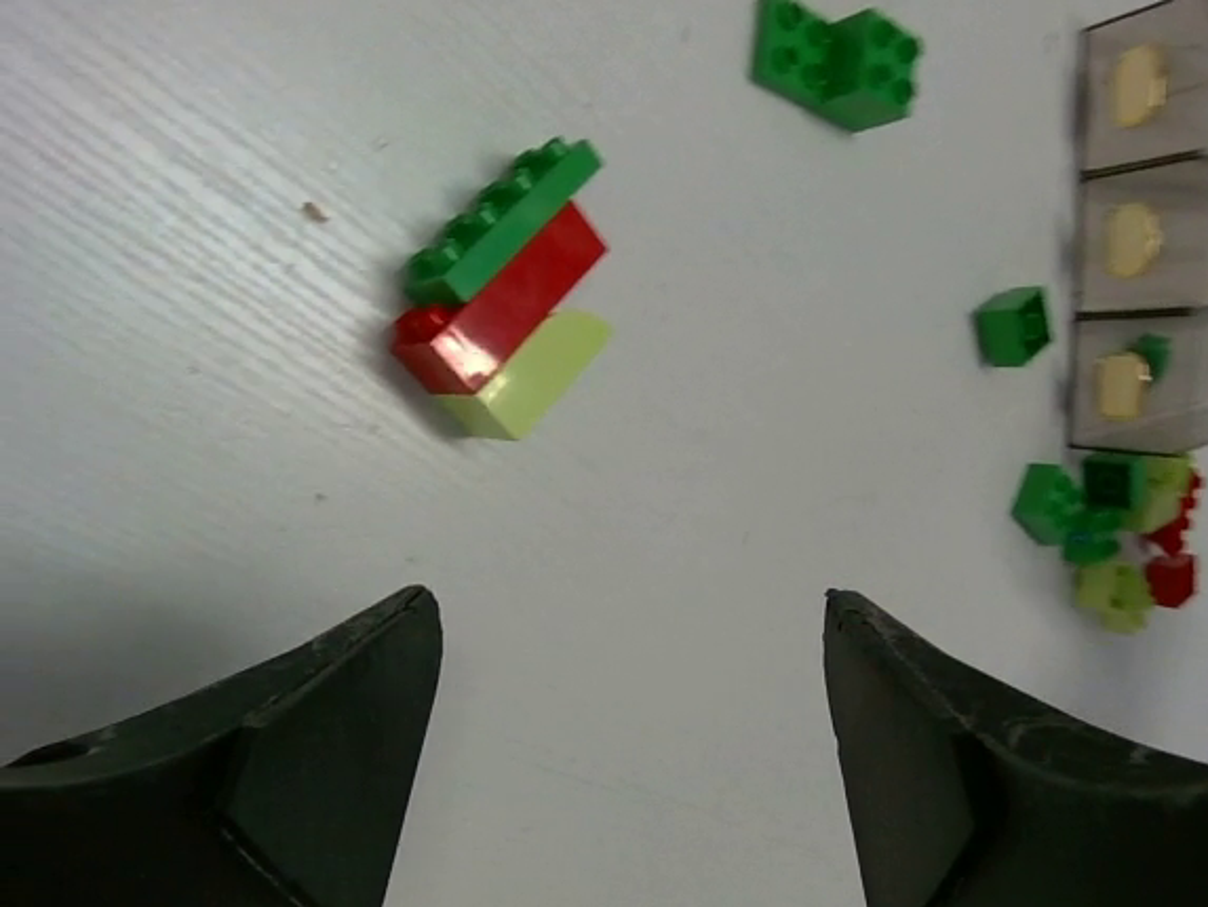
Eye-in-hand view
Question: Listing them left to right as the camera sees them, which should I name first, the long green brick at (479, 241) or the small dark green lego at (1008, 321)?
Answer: the long green brick

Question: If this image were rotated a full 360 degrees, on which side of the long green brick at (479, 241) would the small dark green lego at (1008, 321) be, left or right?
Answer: right

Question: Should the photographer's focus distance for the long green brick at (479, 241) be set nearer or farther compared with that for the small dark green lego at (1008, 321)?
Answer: nearer

